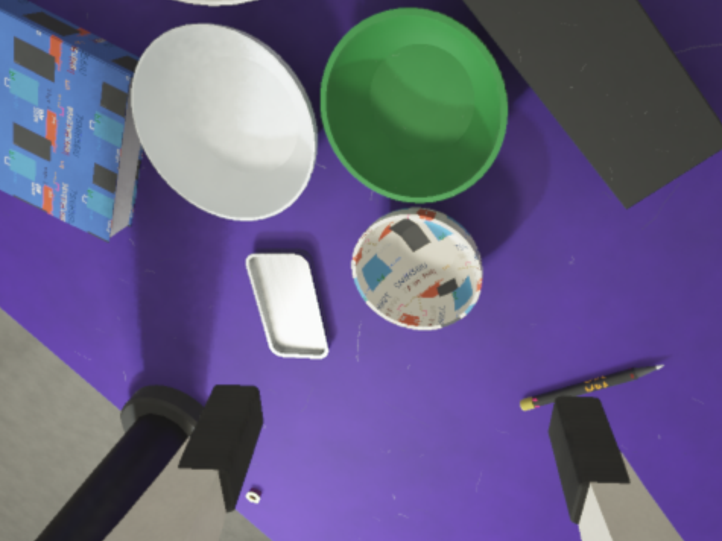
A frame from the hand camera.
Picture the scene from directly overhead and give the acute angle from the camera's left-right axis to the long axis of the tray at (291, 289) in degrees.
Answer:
Approx. 81°.
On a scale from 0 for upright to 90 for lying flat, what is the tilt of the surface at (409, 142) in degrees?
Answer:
Approx. 88°.
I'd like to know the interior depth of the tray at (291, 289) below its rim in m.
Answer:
Approx. 0.008 m.
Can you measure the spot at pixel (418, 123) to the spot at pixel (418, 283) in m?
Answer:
Approx. 0.112 m.
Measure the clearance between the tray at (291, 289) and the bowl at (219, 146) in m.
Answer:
Approx. 0.043 m.
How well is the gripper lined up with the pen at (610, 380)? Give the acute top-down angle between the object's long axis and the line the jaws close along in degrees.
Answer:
Approx. 33°.
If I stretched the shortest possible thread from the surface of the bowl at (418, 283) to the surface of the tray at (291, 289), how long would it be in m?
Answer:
Approx. 0.049 m.
